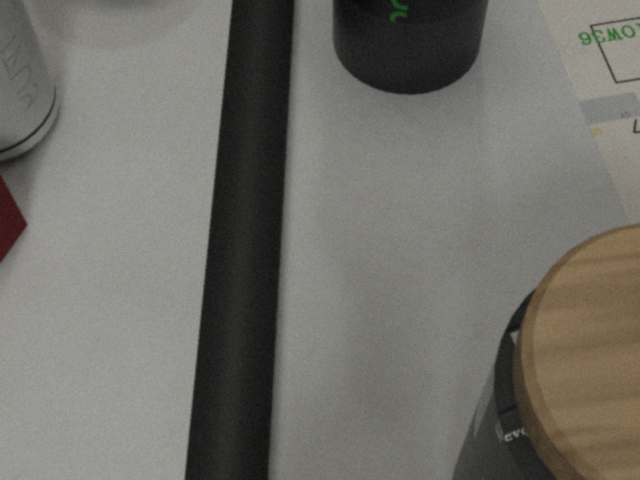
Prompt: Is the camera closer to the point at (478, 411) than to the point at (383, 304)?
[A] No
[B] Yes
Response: B

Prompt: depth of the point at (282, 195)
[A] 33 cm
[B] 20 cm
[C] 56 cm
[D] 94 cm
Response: A

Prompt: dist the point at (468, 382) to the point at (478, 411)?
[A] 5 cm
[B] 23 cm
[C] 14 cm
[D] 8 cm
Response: D

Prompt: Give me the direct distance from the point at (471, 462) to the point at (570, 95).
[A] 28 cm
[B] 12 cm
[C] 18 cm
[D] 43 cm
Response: C

